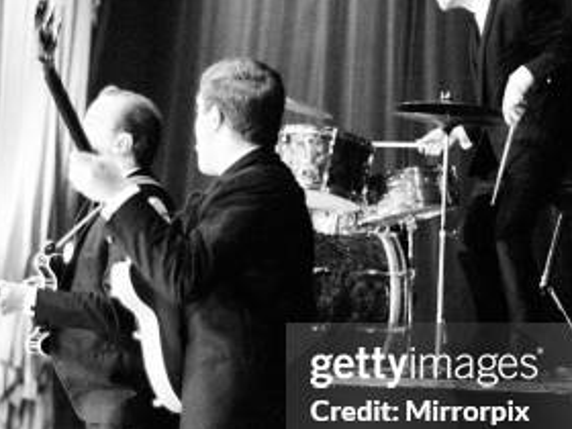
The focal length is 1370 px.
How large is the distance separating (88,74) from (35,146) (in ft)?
1.47

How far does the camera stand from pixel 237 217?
2.30 meters

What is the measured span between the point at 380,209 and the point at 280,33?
1.52m

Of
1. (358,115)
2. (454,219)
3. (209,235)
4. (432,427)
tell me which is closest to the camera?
(209,235)

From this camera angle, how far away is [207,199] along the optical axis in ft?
7.81

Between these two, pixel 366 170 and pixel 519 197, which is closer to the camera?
pixel 519 197

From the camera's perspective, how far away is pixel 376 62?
5.55m

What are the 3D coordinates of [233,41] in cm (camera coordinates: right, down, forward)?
(-23, -76, 604)

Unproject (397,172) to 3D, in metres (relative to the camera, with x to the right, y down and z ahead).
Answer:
(0.37, -0.14, 4.61)

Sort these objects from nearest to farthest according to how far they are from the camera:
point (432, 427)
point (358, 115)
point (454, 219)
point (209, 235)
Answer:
point (209, 235) → point (432, 427) → point (454, 219) → point (358, 115)

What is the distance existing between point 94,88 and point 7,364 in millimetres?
1307

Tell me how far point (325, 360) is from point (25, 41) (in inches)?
101

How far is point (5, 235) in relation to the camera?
5730 millimetres

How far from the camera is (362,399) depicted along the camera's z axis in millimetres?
3425

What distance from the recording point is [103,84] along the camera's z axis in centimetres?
620

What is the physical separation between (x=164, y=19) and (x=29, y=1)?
780 mm

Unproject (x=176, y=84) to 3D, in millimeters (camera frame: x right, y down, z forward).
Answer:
(-492, -585, 6164)

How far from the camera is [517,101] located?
378 centimetres

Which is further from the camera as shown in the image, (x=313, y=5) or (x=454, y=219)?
(x=313, y=5)

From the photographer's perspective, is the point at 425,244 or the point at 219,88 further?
the point at 425,244

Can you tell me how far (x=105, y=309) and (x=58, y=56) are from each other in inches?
130

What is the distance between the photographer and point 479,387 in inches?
139

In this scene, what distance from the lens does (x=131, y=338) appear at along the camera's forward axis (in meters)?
2.73
